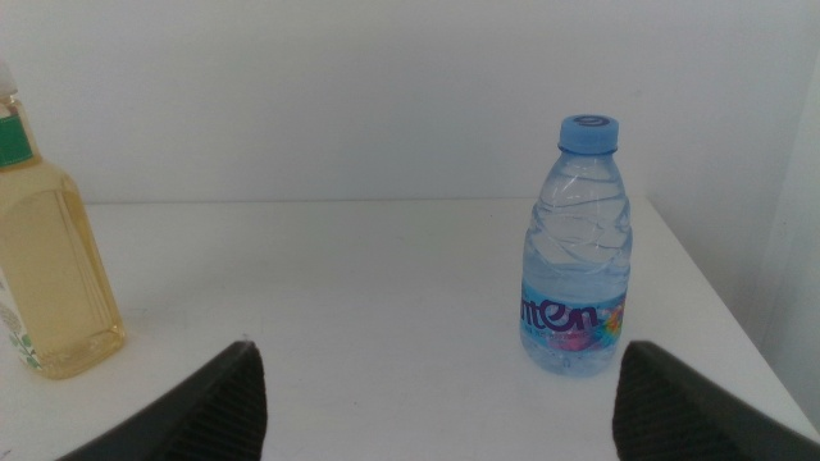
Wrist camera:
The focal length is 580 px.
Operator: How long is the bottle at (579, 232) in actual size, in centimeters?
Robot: 16.3
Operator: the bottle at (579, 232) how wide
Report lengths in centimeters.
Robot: 6.2
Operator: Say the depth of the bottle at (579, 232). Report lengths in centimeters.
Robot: 33.2
